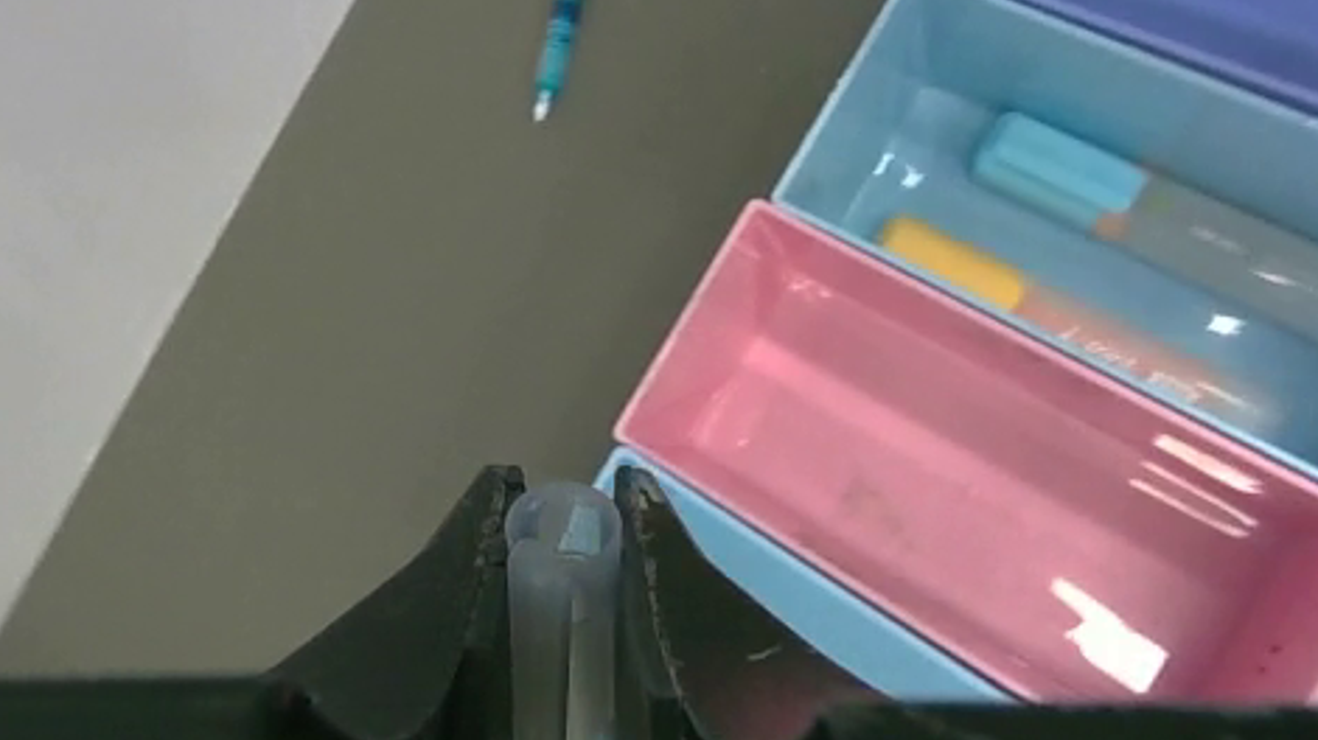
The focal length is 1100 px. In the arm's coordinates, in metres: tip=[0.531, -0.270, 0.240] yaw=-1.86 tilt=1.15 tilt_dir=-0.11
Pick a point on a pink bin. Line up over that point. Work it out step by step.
Pink bin: at (1061, 528)
Where the gripper would land: (781, 554)
Gap right in the picture: about 0.066 m
Gap up in the picture: about 0.009 m
Picture right, in the arm's axes = (cos(yaw), sin(yaw)) = (cos(-1.86), sin(-1.86)) = (-0.285, -0.958)
Picture up, in the arm's axes = (-sin(yaw), cos(yaw)) = (0.958, -0.285)
Move = gap right * picture right + gap up * picture up = 0.066 * (-0.285, -0.958) + 0.009 * (0.958, -0.285) = (-0.010, -0.066) m
Goal = tip + move = (0.531, -0.270) + (-0.010, -0.066) = (0.521, -0.336) m
Distance to move = sqrt((-0.010)^2 + (-0.066)^2) = 0.067 m
Lined up before the move (within 0.02 m)? 0.067 >= 0.02, so no
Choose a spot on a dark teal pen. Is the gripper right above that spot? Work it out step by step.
Dark teal pen: at (567, 4)
Where the gripper would land: (781, 554)
Gap right in the picture: about -0.080 m
Gap up in the picture: about 0.203 m
Picture right, in the arm's axes = (cos(yaw), sin(yaw)) = (cos(-1.86), sin(-1.86)) = (-0.285, -0.958)
Picture up, in the arm's axes = (-sin(yaw), cos(yaw)) = (0.958, -0.285)
Move = gap right * picture right + gap up * picture up = -0.080 * (-0.285, -0.958) + 0.203 * (0.958, -0.285) = (0.217, 0.019) m
Goal = tip + move = (0.531, -0.270) + (0.217, 0.019) = (0.748, -0.251) m
Distance to move = sqrt(0.217^2 + 0.019^2) = 0.218 m
Lined up (within 0.02 m)? 0.218 >= 0.02, so no
